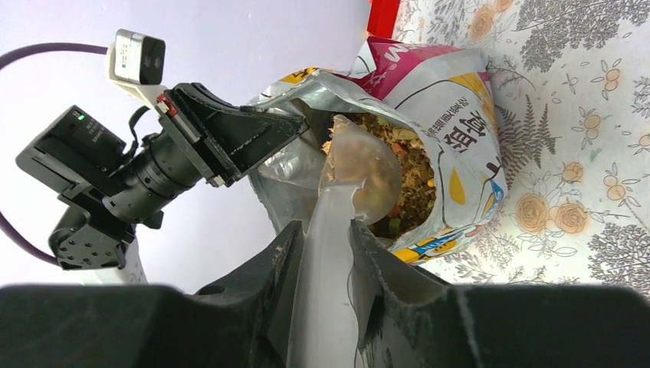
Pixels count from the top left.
Who is nearer to the camera, point column 43, row 210 or point column 629, row 116?
point column 629, row 116
Who is nearer to the camera, point column 89, row 83 or point column 86, row 273?
point column 86, row 273
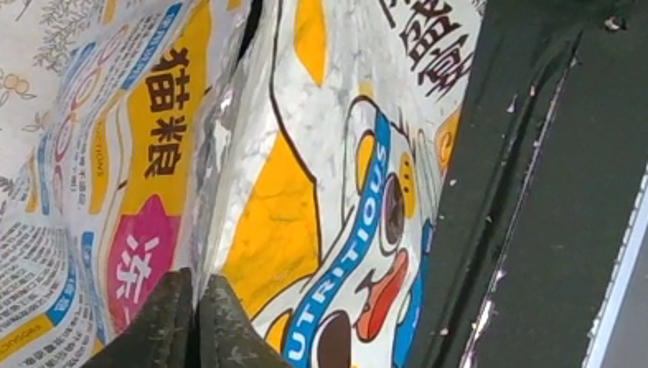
Who is nearer to the camera, point column 239, row 131 or point column 35, row 5?
point column 239, row 131
Who is nearer to the camera, point column 548, row 9 or point column 111, row 53?
point column 111, row 53
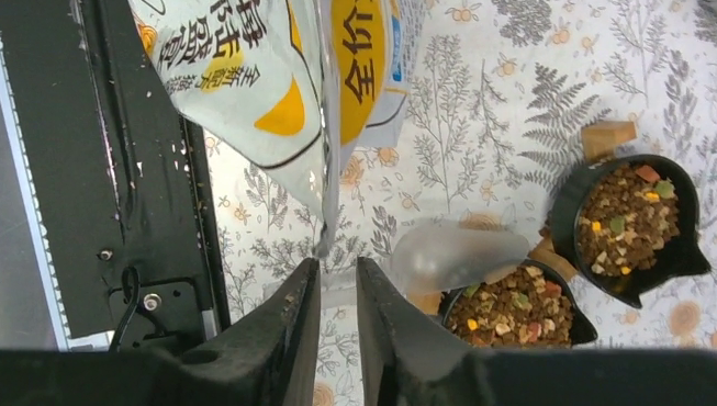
Who is nearer to the camera, point column 178, row 44 or point column 12, row 313?
point column 178, row 44
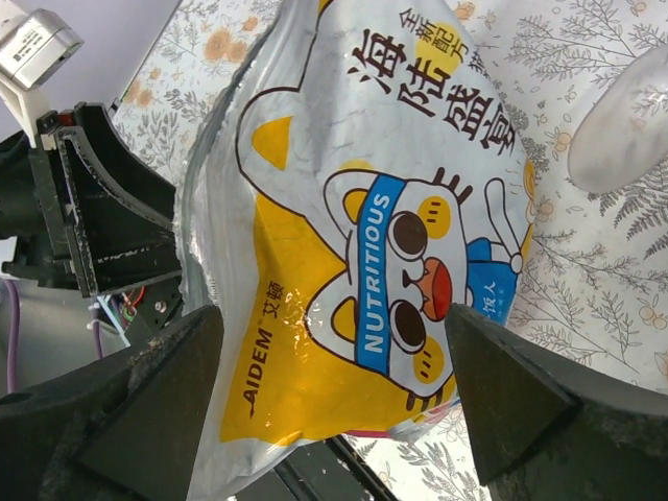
Who is nearer to the camera, point column 543, row 38 or point column 175, row 431?
point column 175, row 431
